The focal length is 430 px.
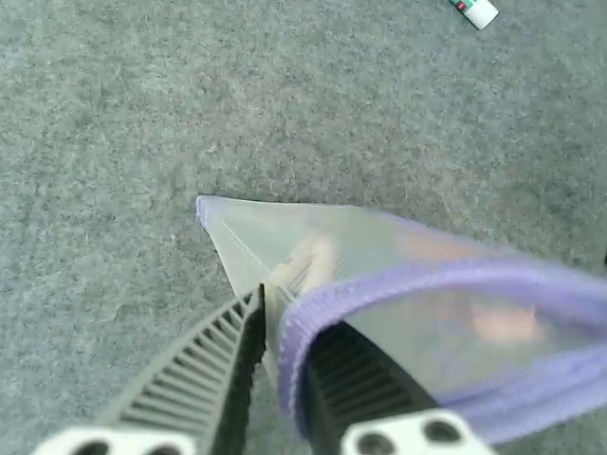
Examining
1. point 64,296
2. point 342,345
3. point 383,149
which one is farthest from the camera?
point 383,149

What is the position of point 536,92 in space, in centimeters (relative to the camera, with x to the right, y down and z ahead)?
(18.6, -10.2, 33.6)

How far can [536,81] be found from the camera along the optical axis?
0.336 meters

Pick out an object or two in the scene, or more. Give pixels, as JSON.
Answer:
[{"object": "glue stick", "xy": [473, 10]}, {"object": "pouch", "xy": [379, 275]}]

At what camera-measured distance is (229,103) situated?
0.269 meters

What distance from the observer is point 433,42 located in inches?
12.28

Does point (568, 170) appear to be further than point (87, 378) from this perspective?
Yes

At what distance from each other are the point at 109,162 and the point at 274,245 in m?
0.106

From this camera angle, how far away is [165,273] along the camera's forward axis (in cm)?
24.6

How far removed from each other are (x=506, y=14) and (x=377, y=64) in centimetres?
11.9

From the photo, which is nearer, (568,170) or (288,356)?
(288,356)

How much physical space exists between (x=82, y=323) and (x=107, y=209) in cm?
6.3

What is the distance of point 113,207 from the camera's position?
0.243 meters

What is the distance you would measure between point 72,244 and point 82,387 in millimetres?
76

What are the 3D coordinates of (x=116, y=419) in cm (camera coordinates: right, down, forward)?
(-3.3, 3.6, 8.1)

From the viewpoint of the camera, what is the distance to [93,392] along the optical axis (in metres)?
0.232

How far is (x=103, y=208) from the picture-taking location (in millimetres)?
241

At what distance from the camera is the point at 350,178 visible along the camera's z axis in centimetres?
29.0
